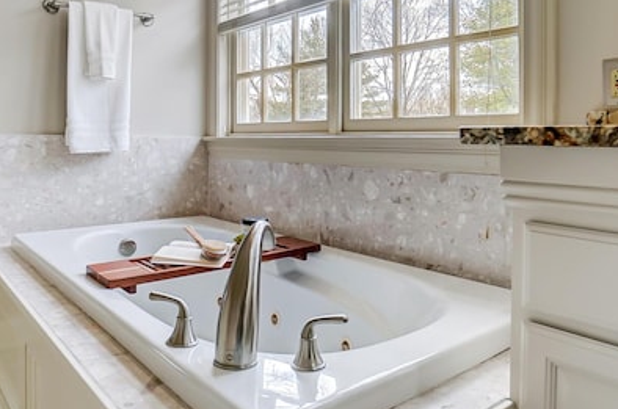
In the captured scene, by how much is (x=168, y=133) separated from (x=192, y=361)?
211 cm

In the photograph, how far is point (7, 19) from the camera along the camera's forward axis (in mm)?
2452

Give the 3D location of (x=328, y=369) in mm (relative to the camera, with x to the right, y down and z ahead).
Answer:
(37, 310, 1016)

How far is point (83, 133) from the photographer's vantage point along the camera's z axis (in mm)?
2586

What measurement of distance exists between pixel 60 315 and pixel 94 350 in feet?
1.03

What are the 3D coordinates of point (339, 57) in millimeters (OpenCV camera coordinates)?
(125, -593, 2284)

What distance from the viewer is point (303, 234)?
93.8 inches

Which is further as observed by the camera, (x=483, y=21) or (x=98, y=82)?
(x=98, y=82)

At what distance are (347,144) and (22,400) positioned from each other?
1379 millimetres

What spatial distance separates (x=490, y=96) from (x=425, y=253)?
543mm

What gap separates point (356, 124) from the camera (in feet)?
7.31

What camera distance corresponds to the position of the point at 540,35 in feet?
5.05

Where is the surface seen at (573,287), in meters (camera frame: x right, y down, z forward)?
(0.41, 0.13, 0.85)

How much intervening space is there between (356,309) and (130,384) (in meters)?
0.89

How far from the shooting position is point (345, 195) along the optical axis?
217cm

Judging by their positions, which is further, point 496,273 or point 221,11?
point 221,11

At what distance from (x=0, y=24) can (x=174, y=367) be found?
2.07 metres

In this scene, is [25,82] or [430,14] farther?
[25,82]

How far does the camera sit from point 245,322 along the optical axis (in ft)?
3.35

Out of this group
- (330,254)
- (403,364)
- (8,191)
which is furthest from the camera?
(8,191)

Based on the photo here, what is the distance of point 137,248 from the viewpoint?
2592 mm

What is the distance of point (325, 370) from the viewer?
1.01m

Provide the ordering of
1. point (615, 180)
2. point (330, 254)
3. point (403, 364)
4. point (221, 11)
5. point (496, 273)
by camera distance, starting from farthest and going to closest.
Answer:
point (221, 11) > point (330, 254) > point (496, 273) > point (403, 364) > point (615, 180)
